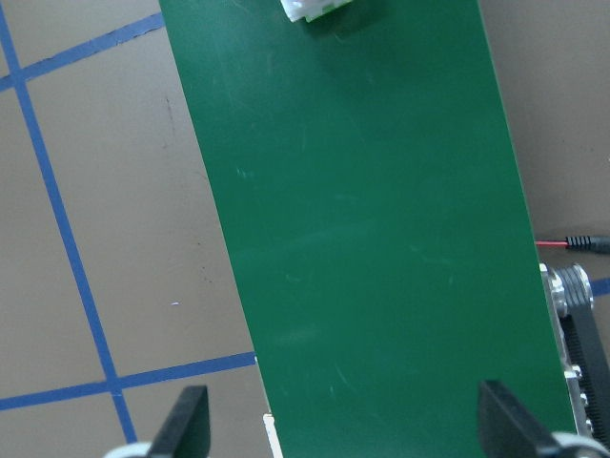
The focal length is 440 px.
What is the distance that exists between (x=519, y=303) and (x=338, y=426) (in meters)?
0.11

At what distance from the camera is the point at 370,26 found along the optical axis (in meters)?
0.20

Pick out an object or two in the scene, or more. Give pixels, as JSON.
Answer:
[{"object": "button", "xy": [315, 9]}]

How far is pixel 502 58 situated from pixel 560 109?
4.6 cm

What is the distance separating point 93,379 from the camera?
1.135ft

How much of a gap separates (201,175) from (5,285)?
19.3cm

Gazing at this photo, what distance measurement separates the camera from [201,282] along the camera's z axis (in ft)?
1.04

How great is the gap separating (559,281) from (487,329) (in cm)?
5.7

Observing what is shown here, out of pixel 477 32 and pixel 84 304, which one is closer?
pixel 477 32

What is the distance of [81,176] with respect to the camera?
326mm

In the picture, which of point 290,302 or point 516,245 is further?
point 290,302

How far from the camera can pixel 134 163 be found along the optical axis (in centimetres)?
31.7

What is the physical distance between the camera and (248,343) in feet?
1.04

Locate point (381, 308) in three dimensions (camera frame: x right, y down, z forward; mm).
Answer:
(36, 40, 220)

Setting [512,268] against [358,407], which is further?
[358,407]

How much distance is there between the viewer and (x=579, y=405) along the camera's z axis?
21.5 cm

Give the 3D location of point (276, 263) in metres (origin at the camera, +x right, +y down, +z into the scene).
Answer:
(-0.017, 0.018, 0.227)

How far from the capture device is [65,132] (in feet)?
1.06
